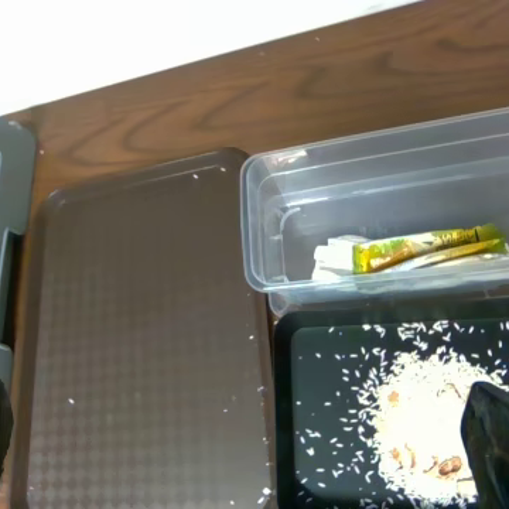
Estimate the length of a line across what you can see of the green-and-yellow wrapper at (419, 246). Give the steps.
True size: about 12.9 cm
Endpoints: (353, 261), (496, 229)
Apparent size = sqrt((496 - 353)^2 + (261 - 229)^2) = 147 px
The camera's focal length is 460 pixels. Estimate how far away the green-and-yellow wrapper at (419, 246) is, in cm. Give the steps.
Distance from the camera = focal length * true size / apparent size = 460 * 12.9 / 147 = 40.4 cm
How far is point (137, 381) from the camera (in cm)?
49.6
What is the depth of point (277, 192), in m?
0.478
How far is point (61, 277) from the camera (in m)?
0.571
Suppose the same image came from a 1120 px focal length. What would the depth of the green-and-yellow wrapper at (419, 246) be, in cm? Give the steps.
Distance from the camera = focal length * true size / apparent size = 1120 * 12.9 / 147 = 98.3 cm
